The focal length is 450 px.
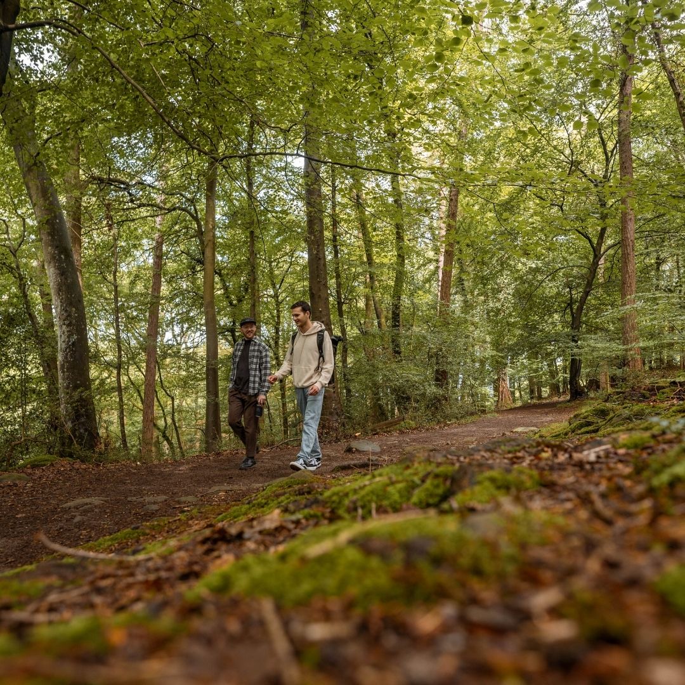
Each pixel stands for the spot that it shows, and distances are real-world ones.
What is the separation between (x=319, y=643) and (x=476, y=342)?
17.1 meters

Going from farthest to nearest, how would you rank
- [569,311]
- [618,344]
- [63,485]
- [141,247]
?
[569,311] → [141,247] → [618,344] → [63,485]

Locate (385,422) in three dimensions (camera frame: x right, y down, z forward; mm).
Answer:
(1329, 2490, 14023)

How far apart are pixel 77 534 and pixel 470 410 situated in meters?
13.9

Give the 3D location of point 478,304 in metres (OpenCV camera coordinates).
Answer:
(5.94, -1.68, 19.73)

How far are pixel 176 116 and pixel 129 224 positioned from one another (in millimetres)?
9425

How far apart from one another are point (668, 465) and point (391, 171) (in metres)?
5.40

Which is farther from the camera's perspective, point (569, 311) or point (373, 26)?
point (569, 311)

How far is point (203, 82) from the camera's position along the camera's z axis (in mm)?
6934

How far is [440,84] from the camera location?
684 cm

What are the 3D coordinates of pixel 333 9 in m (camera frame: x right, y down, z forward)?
(-0.17, -6.03, 8.19)

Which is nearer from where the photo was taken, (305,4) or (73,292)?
(305,4)

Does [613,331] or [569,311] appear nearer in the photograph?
[613,331]

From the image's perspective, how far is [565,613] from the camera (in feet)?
3.24

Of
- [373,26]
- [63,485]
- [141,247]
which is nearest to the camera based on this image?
[373,26]

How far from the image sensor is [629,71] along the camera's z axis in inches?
201

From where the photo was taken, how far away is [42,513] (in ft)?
19.0

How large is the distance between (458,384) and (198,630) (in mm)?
16383

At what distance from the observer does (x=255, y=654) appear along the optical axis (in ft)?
3.08

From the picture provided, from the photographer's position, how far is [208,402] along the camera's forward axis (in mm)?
12812

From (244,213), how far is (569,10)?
975 centimetres

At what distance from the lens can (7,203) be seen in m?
14.4

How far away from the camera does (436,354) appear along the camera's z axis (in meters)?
16.0
